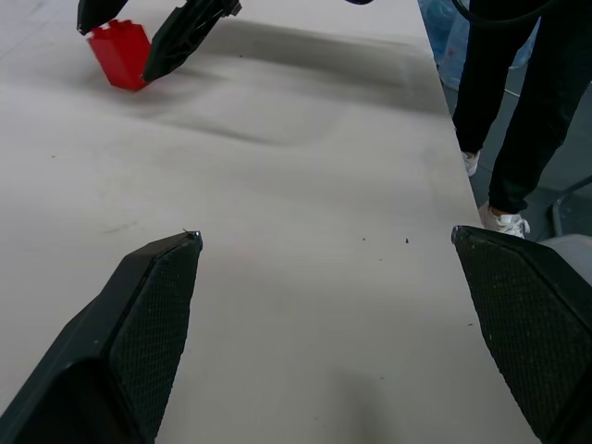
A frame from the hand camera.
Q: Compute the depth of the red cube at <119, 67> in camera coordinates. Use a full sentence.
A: Looking through the camera, the red cube at <119, 67> is about 25.5 centimeters away.
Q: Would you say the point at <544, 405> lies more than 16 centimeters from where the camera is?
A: No
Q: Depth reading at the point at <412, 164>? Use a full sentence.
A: Relative to the camera, the point at <412, 164> sits at a depth of 24.4 centimeters.
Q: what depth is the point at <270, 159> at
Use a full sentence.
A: The distance between the lens and the point at <270, 159> is 24.1 centimeters.
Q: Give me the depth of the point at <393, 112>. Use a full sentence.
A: The range from the camera to the point at <393, 112> is 28.1 centimeters.
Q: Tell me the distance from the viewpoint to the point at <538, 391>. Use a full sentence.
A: The camera sees the point at <538, 391> at a depth of 6.7 centimeters.
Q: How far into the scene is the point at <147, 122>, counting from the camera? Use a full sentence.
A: The camera is separated from the point at <147, 122> by 26.6 centimeters.
